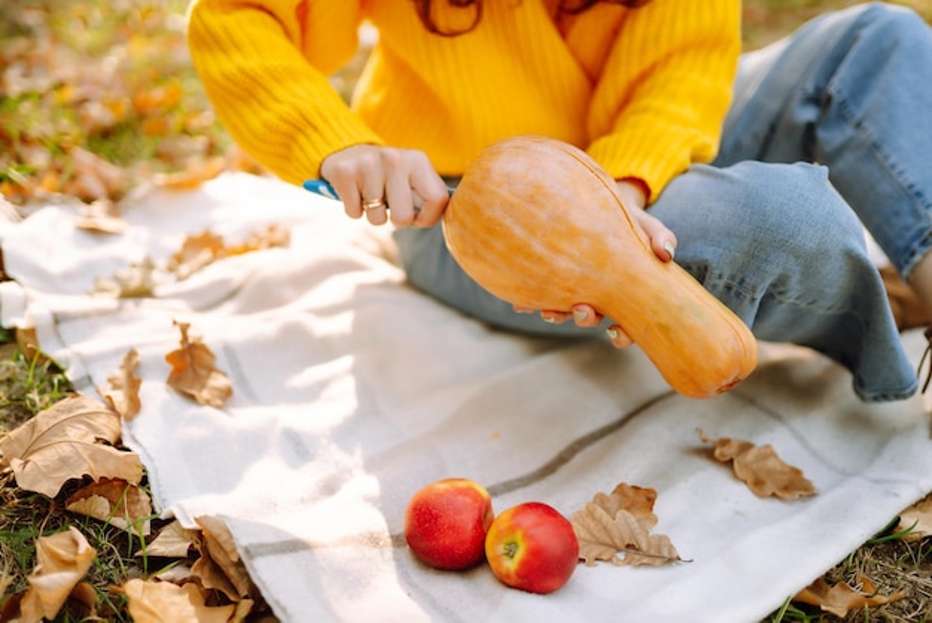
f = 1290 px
How far into the scene is the butternut squash, counting from the camera? Answer in meters. Leave out the unit.
1.064
What's your best estimate of how long the butternut squash is? Answer in meters. Leave out the unit.
0.286
Edge to edge, how wide is the red apple near (532, 547)? Answer in meters. Leave out the unit.
0.076
